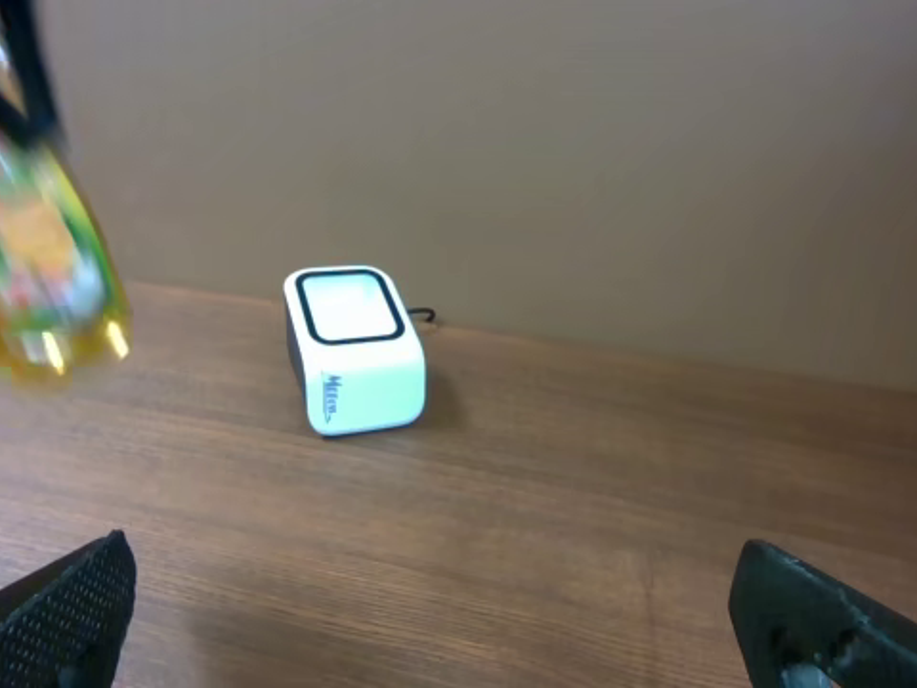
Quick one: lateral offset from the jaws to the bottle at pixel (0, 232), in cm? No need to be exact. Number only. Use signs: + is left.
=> 15
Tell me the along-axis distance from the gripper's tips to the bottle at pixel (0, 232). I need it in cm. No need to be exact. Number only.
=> 13
